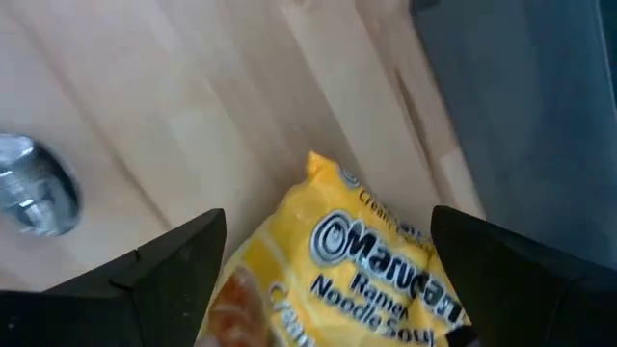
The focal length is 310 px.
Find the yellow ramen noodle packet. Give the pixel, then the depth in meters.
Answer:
(357, 275), 0.132 meters

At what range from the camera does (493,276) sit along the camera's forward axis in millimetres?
83

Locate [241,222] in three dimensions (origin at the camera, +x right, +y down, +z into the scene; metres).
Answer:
(-0.032, 0.025, 0.154)

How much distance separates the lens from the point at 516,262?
0.07 m

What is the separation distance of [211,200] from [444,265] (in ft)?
0.34

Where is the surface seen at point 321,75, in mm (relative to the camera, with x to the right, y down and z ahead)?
(7, -45, 148)

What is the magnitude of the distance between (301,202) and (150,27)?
9.3cm

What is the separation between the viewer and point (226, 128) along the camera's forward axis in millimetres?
142

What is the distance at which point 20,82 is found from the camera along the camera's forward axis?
4.64 inches

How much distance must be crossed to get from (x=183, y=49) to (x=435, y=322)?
0.16m

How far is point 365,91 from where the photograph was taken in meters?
0.16

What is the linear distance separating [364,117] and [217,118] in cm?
7.2

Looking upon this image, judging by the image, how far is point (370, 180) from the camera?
168 mm

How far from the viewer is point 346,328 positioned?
13.3 cm

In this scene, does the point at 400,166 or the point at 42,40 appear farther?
the point at 400,166

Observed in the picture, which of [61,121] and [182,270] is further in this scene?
[61,121]

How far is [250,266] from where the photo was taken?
0.13m

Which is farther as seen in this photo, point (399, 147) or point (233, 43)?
point (399, 147)
